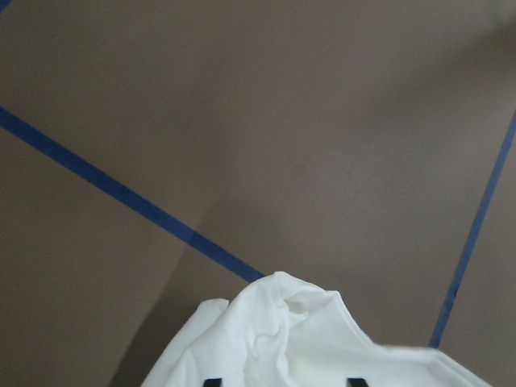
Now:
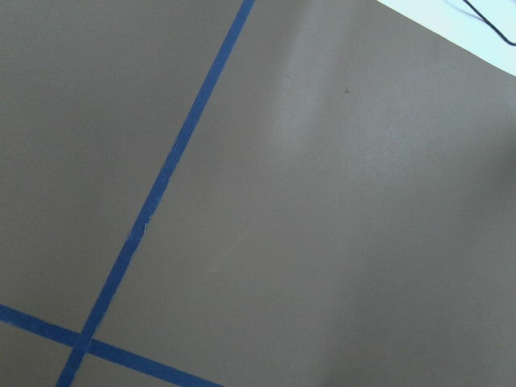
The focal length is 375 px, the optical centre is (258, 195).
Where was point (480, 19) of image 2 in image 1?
out of view
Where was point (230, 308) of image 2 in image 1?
[124, 89]
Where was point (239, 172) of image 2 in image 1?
out of view
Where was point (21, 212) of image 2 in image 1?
out of view
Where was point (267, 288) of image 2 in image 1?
[174, 82]
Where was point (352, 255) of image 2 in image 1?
[281, 80]
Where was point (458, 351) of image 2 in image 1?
[376, 211]
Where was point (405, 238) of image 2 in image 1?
[344, 82]
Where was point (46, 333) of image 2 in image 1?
out of view
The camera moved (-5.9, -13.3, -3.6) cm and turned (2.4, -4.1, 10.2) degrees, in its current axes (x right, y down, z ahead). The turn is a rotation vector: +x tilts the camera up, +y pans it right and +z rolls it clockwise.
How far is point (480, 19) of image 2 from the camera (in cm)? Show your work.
Same point in image 1: out of view, so can't triangulate
Estimated depth ≈ 54.9 cm
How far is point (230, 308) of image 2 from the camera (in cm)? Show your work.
Same point in image 1: (124, 89)
Lens distortion: small
Without the rotation = (124, 89) rotated by (-2.4, 4.1, -10.2) degrees = (140, 130)
Parallax in y = 130 − 308 = -178 px
Pixels from centre = 130 − 195 = -65 px
Depth = (focal length × move down − pixels from centre × move ahead) / parallax = (375 × (-13.3) − (-65) × (-3.6)) / (-178) = (-4987.5 − 234) / (-178) = -5221.5 / (-178) = 29.3 cm
